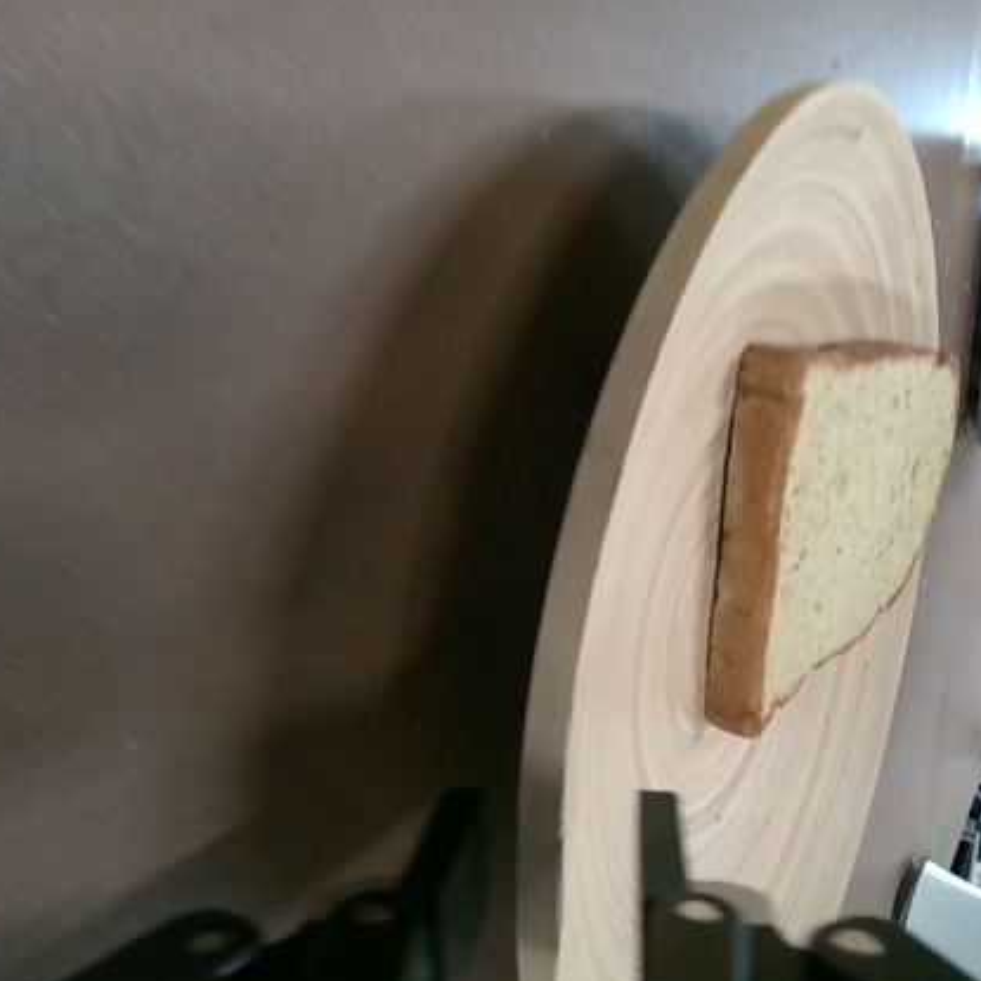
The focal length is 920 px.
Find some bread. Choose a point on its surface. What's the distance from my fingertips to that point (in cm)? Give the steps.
Where the fingertips would meet: at (559, 879), depth ~ 16.4 cm
Bread: at (821, 525), depth ~ 28.5 cm
Ahead = object depth - fingertip depth = 28.5 - 16.4 = 12.1 cm
Right of the fingertips ~ 7.4 cm
Down from the fingertips ~ -6.4 cm
Total distance = sqrt(ahead**2 + right**2 + down**2) = sqrt(12.1**2 + 7.4**2 + (-6.4)**2) = 15.6 cm
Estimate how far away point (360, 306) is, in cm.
15.5
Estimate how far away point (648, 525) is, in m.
0.207
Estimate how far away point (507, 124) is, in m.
0.181
